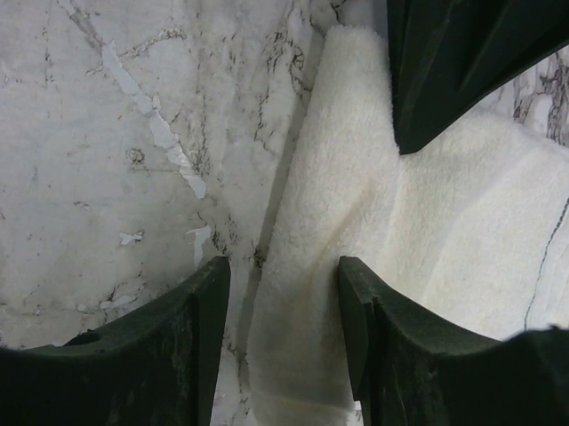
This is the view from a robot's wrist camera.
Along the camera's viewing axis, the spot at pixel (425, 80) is 14 cm out.
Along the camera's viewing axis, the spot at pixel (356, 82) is 16 cm out.
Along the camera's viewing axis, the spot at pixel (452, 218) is 19 cm out.
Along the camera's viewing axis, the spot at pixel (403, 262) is 18 cm out.
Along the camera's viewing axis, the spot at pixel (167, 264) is 15 cm out.
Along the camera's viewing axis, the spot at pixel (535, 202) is 20 cm out.
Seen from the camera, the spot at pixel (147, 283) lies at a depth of 15 cm.
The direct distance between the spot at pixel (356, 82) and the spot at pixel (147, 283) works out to 12 cm.
